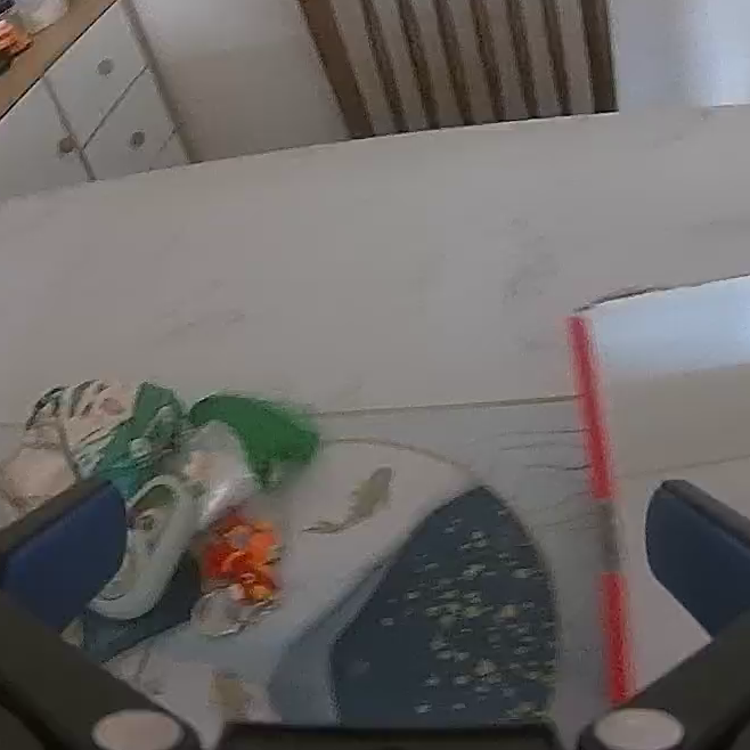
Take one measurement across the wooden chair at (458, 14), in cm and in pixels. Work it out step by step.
Real size ~ 43.7 cm
Endpoints: (308, 30), (606, 0)
Size in pixels = sqrt((606 - 308)**2 + (30 - 0)**2) = 300 px
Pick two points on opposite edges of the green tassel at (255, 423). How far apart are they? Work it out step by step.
Real size ~ 6.2 cm
Endpoints: (219, 393), (306, 466)
Size in pixels = sqrt((306 - 219)**2 + (466 - 393)**2) = 114 px
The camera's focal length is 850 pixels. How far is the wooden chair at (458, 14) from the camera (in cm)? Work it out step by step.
Distance = focal length * real size / size in pixels = 850 * 43.7 / 300 = 123.8 cm
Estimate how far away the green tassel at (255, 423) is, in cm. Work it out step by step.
Distance = focal length * real size / size in pixels = 850 * 6.2 / 114 = 46.2 cm
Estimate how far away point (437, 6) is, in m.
1.229
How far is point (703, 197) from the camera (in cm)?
53.5
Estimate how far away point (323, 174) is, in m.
0.678
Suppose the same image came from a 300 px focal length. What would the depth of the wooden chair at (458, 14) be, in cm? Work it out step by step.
Distance = focal length * real size / size in pixels = 300 * 43.7 / 300 = 43.7 cm
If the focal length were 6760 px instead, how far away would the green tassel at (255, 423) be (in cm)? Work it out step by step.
Distance = focal length * real size / size in pixels = 6760 * 6.2 / 114 = 367.6 cm
